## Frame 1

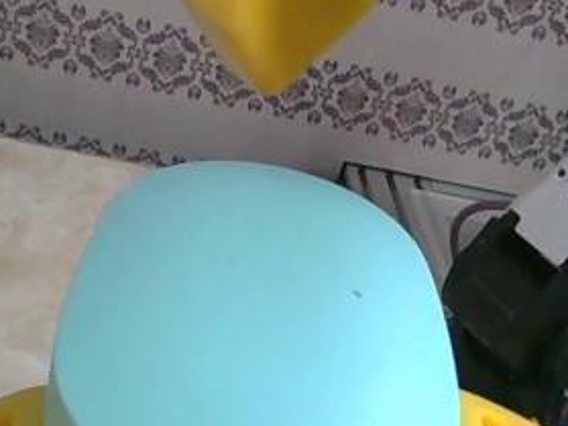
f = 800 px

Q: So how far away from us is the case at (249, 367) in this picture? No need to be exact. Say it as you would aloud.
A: Seven centimetres.
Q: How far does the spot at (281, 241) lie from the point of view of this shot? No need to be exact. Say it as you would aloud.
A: Nine centimetres.
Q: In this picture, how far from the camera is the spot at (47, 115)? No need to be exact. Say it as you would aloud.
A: Seventy-six centimetres.
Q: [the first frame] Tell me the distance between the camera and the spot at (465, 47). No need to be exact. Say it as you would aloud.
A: Seventy-five centimetres.
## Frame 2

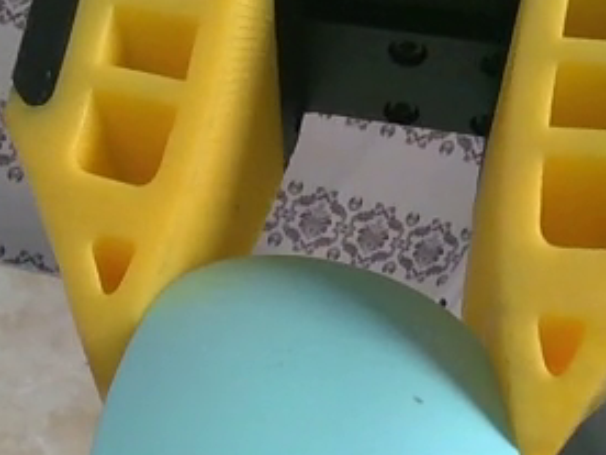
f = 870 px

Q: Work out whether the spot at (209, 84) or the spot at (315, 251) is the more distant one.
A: The spot at (315, 251).
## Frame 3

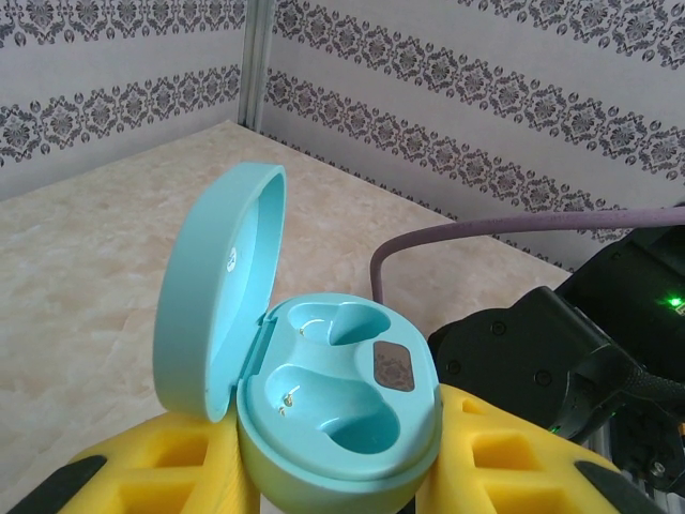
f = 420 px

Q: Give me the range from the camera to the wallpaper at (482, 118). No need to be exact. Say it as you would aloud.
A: Seventy-one centimetres.
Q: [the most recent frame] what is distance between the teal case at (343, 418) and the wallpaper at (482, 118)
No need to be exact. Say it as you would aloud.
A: Seventy-three centimetres.
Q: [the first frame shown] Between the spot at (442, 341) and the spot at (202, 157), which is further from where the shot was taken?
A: The spot at (202, 157).
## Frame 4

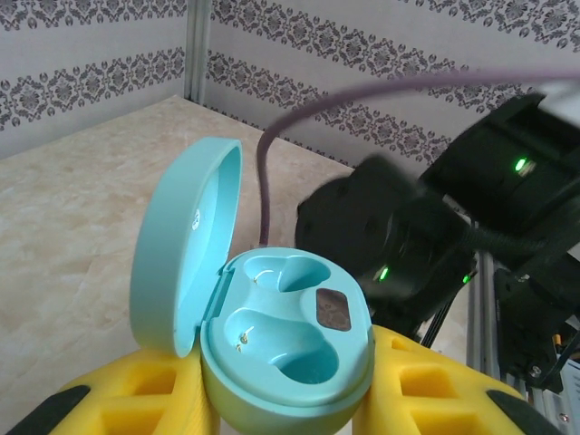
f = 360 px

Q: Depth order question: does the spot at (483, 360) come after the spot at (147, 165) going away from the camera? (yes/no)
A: No.
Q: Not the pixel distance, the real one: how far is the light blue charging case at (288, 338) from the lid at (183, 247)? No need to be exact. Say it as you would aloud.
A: Four centimetres.
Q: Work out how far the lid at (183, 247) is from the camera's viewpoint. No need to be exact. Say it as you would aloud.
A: Six centimetres.
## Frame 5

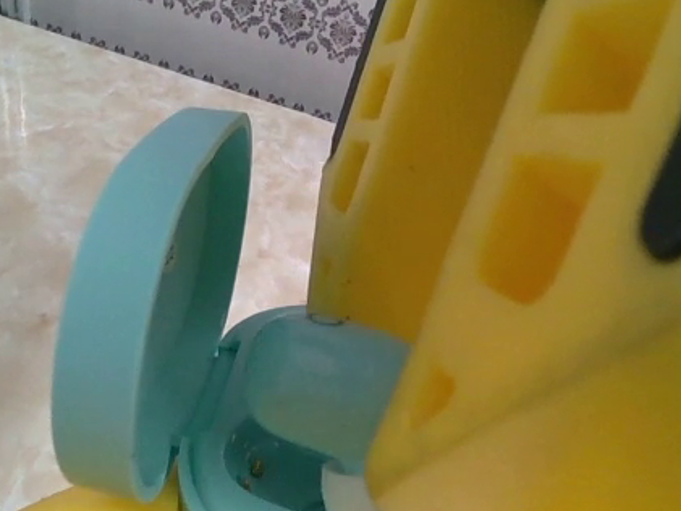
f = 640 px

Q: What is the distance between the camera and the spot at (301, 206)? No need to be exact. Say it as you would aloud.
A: Fifty-six centimetres.
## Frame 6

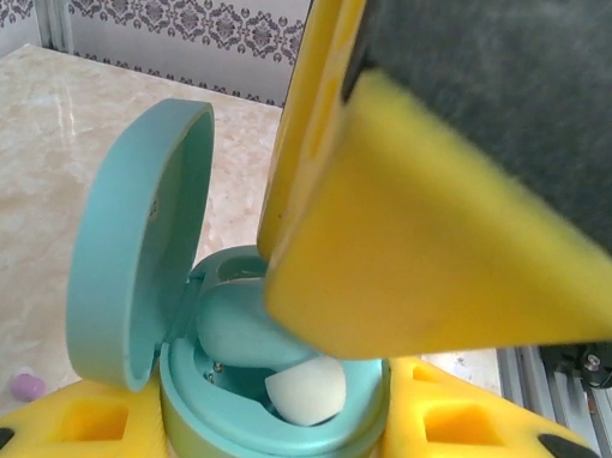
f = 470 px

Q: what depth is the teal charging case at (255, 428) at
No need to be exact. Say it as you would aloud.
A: Seven centimetres.
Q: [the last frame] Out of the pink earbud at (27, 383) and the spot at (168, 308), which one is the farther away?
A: The pink earbud at (27, 383).
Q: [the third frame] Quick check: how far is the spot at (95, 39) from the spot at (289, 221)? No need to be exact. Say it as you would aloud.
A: Thirty-five centimetres.
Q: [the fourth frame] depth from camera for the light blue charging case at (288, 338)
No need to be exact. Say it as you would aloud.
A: Eight centimetres.
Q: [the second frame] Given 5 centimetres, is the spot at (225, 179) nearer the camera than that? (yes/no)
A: No.
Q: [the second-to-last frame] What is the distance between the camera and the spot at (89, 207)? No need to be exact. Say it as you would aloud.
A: Fifty centimetres.
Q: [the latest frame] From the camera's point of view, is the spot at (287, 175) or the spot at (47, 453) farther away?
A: The spot at (287, 175).
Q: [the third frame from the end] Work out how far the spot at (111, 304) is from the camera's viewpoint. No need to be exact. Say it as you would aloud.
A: Thirty-eight centimetres.
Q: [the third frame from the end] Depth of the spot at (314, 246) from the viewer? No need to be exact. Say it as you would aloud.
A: Eighteen centimetres.
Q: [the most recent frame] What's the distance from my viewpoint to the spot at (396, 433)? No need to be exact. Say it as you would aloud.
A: Seven centimetres.
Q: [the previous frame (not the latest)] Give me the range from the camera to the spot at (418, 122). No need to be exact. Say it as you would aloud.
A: Eight centimetres.
